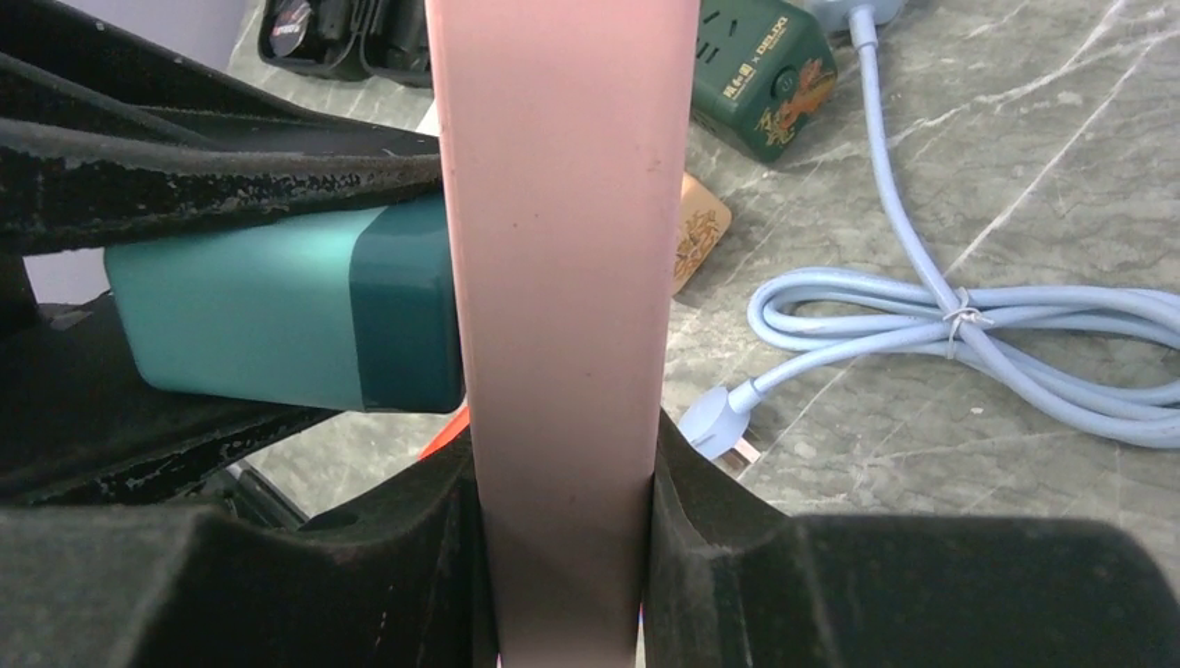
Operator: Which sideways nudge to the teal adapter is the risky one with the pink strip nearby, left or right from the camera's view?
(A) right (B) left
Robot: A
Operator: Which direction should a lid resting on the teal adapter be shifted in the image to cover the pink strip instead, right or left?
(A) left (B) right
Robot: B
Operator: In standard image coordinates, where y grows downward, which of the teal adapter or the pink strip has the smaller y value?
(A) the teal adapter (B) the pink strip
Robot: B
